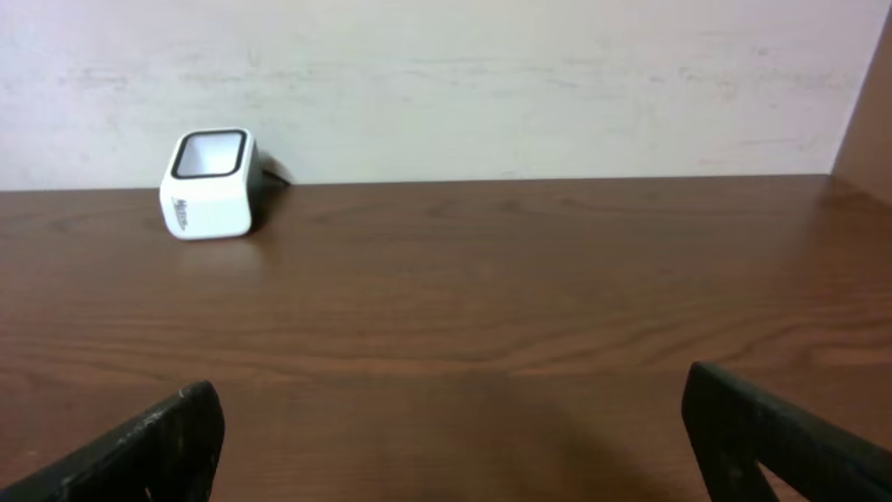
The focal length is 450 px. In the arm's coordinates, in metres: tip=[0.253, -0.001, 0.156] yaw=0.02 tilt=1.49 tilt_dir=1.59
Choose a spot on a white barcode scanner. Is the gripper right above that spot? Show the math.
White barcode scanner: at (212, 183)
Spot straight below the gripper: below the picture
Gap right in the picture ≈ -0.239 m
Gap up in the picture ≈ 0.368 m
Picture right, in the arm's axes = (cos(yaw), sin(yaw)) = (cos(0.02), sin(0.02)) = (1.000, 0.020)
Picture up, in the arm's axes = (-sin(yaw), cos(yaw)) = (-0.020, 1.000)
Move = gap right × picture right + gap up × picture up = -0.239 × (1.000, 0.020) + 0.368 × (-0.020, 1.000) = (-0.246, 0.363) m
New position = tip + move = (0.253, -0.001) + (-0.246, 0.363) = (0.007, 0.362) m
Distance to move = √((-0.246)² + 0.363²) = 0.439 m
Lined up (within 0.02 m)? 0.439 ≥ 0.02, so no
